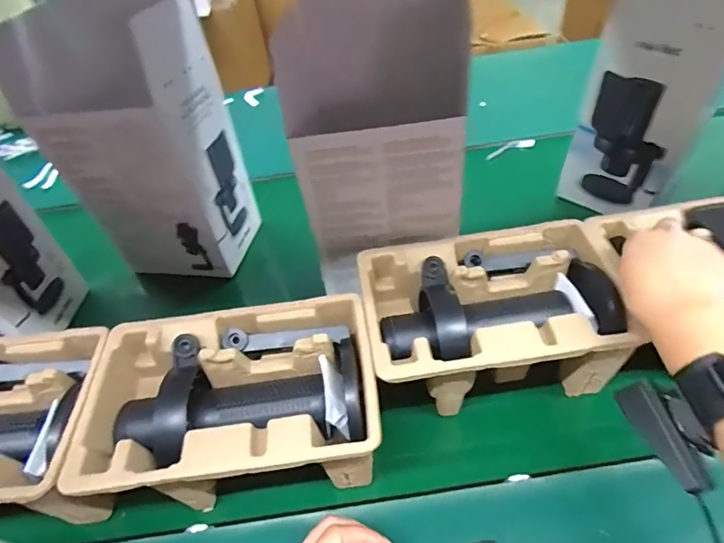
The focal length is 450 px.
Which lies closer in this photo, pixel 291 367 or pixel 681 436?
pixel 681 436

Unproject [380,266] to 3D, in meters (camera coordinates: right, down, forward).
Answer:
(0.018, -0.005, 0.443)

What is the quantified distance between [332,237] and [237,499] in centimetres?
26.0

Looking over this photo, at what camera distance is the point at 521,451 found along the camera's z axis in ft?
1.399

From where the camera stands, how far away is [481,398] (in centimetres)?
44.3

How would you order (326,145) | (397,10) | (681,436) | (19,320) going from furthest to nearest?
(19,320), (397,10), (326,145), (681,436)

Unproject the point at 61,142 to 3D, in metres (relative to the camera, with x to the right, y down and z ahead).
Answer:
(-0.298, -0.128, 0.445)

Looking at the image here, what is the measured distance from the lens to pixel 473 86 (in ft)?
2.792

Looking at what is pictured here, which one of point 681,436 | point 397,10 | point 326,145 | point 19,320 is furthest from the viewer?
point 19,320

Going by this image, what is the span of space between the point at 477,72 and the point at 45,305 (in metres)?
0.828

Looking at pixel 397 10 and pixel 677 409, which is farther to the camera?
pixel 397 10

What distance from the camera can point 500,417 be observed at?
1.422 ft

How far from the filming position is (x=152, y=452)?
0.344 m

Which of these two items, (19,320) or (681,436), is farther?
(19,320)

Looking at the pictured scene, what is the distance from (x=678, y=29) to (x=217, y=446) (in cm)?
54.8

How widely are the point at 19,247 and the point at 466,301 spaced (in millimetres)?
477

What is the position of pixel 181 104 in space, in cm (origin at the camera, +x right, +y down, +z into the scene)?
(-18.4, -17.0, 45.7)

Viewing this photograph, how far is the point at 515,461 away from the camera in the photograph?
1.387 ft

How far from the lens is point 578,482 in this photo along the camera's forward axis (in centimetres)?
38.2

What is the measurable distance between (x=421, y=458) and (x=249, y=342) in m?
0.191

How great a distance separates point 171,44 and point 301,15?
148mm

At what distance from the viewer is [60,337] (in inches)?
16.07

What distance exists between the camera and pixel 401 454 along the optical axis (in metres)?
0.414
